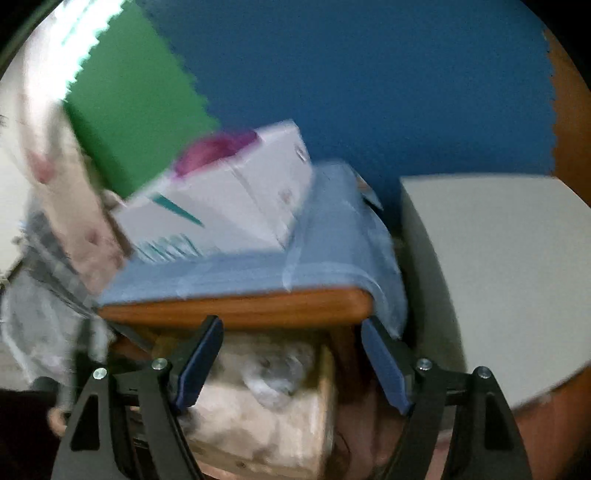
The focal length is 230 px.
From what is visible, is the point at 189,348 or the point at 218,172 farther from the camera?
the point at 218,172

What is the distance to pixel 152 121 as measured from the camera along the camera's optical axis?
500mm

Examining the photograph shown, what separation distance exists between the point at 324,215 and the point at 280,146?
10.9 cm

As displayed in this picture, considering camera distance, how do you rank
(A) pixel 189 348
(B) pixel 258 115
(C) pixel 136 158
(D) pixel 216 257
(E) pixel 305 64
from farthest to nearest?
(C) pixel 136 158 → (B) pixel 258 115 → (E) pixel 305 64 → (D) pixel 216 257 → (A) pixel 189 348

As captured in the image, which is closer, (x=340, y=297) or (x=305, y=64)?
(x=340, y=297)

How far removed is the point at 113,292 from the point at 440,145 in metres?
0.725

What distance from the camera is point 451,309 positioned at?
0.171 metres

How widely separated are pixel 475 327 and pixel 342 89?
1.577 ft

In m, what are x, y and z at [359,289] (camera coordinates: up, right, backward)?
(-0.028, 0.056, -0.180)

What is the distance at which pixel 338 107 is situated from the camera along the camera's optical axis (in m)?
0.412

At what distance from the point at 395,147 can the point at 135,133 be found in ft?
2.515

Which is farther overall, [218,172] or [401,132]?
[401,132]

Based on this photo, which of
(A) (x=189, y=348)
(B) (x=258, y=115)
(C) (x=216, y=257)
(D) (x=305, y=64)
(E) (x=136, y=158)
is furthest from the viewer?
(E) (x=136, y=158)

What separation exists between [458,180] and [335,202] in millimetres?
254

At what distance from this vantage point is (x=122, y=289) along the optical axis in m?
0.287

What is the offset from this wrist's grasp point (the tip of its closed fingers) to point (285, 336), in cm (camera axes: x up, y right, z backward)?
(-12.2, -1.3, -29.0)

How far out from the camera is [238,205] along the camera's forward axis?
231 millimetres

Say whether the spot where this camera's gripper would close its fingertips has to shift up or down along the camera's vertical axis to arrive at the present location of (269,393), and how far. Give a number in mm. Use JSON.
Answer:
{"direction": "down", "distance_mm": 166}

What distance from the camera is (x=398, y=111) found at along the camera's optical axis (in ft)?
1.248

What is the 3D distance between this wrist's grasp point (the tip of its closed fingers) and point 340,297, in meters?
0.066

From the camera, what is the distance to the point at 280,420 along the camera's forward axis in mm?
289

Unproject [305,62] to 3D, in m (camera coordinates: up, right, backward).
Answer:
(0.404, 0.029, -0.350)

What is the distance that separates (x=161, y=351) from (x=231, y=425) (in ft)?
0.703

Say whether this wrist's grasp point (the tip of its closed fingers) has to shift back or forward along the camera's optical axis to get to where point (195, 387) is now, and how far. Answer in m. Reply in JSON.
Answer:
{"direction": "back", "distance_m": 0.056}

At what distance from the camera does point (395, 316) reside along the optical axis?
253 millimetres

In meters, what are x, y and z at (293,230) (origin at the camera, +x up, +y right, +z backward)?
(0.029, 0.003, -0.275)

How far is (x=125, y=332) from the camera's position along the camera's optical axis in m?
0.372
